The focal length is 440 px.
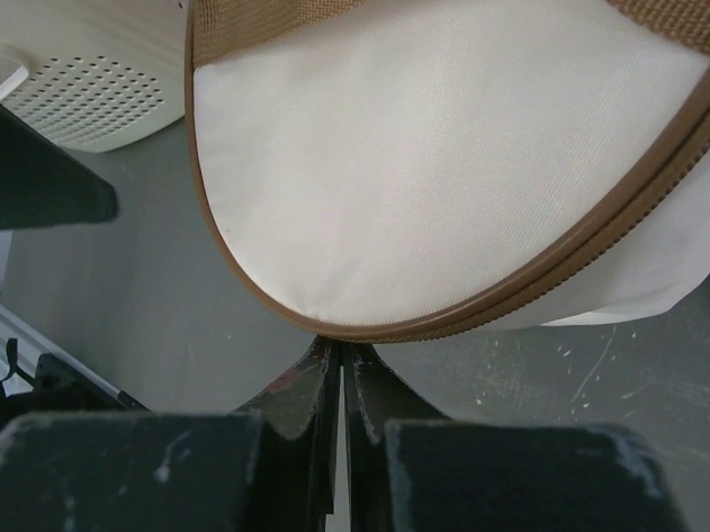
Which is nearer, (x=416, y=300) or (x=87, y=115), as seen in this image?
(x=416, y=300)

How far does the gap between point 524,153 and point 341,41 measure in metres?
0.064

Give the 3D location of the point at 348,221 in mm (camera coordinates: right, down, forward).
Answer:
(-2, -12, 114)

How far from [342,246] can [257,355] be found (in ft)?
0.855

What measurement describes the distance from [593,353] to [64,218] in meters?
0.252

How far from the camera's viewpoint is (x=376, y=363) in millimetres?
104

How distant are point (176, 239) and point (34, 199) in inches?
10.16

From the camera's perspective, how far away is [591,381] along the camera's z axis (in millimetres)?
231

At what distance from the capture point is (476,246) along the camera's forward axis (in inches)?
3.56

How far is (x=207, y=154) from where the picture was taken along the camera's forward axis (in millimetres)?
147

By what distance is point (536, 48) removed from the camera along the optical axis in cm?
8.9

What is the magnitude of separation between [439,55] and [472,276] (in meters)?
0.053

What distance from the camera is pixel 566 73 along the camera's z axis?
3.34 inches

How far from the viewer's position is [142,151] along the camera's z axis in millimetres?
448

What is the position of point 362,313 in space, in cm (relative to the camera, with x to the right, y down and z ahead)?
(0.2, 1.1, 10.6)

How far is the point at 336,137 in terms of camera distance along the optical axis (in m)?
0.121

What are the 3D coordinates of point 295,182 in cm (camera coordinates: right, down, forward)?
(-1.7, -2.4, 12.8)

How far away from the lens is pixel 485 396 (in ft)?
0.848

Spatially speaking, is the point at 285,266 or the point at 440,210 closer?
the point at 440,210

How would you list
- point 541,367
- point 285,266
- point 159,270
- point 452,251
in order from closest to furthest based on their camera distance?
point 452,251 → point 285,266 → point 541,367 → point 159,270

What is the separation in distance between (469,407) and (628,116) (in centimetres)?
21.8

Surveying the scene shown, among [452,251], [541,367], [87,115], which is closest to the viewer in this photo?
[452,251]

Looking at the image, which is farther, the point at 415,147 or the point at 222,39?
the point at 222,39
